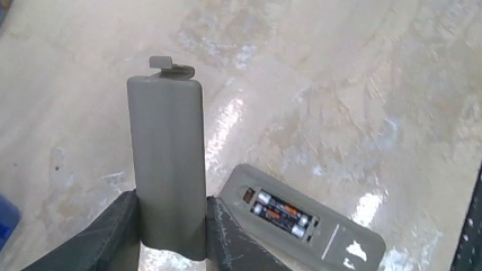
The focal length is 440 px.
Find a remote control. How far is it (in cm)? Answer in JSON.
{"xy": [342, 252], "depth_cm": 33.3}
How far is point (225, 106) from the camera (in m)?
0.397
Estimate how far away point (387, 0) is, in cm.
43.4
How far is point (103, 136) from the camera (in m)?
0.390
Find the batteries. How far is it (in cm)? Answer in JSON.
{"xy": [280, 215], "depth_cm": 34.3}
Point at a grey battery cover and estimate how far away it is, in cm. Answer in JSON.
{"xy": [164, 139], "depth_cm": 12.4}
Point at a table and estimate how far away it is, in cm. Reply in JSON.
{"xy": [337, 27], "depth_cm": 42.4}
